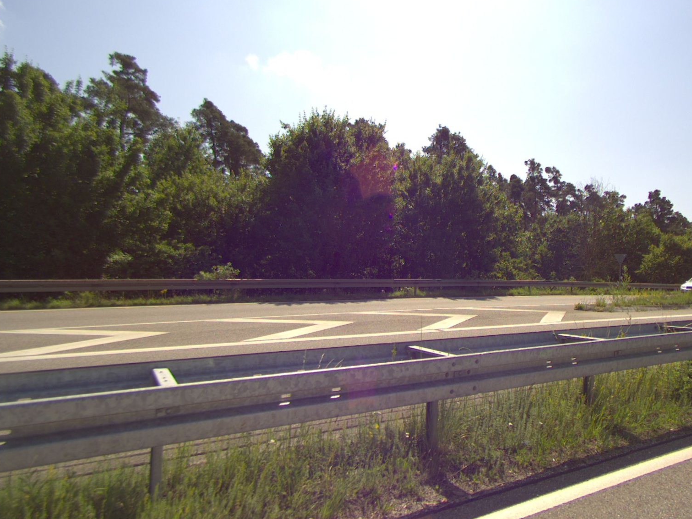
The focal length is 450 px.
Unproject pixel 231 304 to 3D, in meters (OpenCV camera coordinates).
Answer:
(-3.35, 1.29, 13.62)

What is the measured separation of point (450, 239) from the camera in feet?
82.5

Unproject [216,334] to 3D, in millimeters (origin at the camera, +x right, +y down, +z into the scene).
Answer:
(-2352, 1331, 8522)

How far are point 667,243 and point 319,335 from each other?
46670 mm

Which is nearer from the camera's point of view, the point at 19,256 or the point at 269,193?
the point at 19,256

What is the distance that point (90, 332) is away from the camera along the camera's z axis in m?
8.52

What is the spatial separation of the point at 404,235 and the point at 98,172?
1555cm

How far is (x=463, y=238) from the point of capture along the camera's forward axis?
26.6 metres

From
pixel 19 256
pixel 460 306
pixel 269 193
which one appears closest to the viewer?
pixel 460 306

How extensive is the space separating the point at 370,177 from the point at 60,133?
11595 millimetres

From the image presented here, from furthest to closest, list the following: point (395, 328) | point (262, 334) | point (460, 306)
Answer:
point (460, 306) → point (395, 328) → point (262, 334)

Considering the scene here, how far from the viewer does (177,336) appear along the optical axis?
835 cm

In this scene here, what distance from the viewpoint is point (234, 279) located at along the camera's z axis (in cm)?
1595

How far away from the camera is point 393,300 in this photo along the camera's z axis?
51.9 ft

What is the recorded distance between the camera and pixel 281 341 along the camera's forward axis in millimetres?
8038

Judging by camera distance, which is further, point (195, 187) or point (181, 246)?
point (195, 187)

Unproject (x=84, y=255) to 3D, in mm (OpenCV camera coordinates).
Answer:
(-9049, -140, 16607)

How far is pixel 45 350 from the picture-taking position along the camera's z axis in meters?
7.08

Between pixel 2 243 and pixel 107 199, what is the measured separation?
10.7ft

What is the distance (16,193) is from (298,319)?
11.3 metres

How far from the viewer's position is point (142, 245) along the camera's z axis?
18.2 meters

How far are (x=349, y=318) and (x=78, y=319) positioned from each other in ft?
19.4
